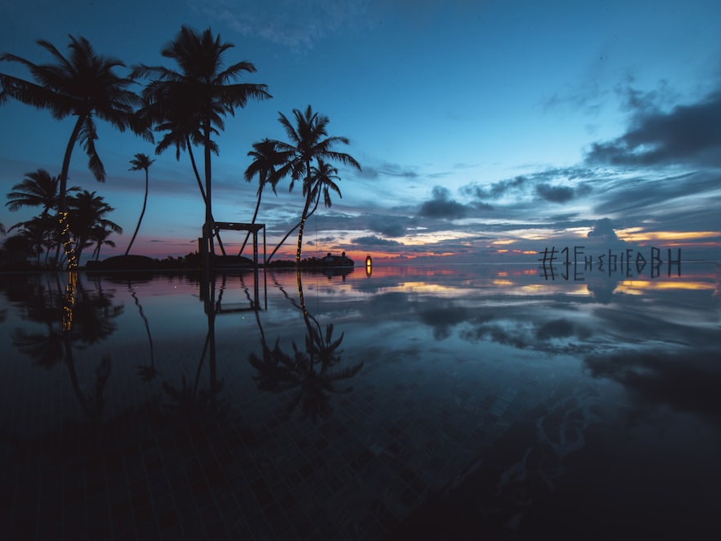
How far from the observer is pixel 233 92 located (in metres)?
16.6

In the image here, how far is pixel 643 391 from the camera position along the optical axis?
8.59ft

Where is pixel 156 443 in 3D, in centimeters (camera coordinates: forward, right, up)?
(205, -134, -115)

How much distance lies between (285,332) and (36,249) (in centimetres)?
4237

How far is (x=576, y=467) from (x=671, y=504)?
0.39 m

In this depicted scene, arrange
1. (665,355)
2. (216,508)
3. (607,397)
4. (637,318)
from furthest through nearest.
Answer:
(637,318)
(665,355)
(607,397)
(216,508)

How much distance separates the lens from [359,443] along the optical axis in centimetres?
206

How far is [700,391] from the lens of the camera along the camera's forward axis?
102 inches

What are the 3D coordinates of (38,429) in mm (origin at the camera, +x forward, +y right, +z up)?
(2204, -2255, -1120)

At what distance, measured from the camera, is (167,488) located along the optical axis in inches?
66.9

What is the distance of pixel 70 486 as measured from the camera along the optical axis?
5.57 feet

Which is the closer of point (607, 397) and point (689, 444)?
point (689, 444)

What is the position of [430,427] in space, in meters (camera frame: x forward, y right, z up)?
(2.22, 0.52, -1.16)

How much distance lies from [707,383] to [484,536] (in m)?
3.03

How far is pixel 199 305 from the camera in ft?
25.1

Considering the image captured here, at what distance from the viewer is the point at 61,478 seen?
5.71ft

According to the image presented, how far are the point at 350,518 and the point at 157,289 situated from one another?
1252cm

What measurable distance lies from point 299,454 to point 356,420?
0.51 metres

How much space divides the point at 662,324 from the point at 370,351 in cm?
530

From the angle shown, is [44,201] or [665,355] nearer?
[665,355]

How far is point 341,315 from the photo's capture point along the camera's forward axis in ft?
20.9

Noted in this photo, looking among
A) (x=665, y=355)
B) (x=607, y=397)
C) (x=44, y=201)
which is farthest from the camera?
(x=44, y=201)

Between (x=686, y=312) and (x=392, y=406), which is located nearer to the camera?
(x=392, y=406)
